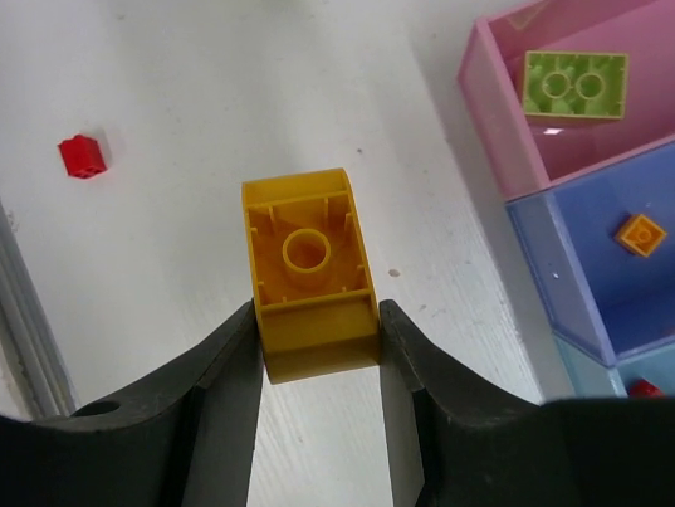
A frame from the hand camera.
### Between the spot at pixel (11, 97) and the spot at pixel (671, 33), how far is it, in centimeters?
37.5 cm

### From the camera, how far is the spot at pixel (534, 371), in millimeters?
269 mm

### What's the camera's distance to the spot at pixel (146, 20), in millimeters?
288 mm

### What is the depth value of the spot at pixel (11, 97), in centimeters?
30.0 cm

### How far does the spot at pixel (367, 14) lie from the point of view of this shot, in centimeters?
27.3 cm

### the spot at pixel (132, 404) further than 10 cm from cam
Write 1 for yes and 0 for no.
0

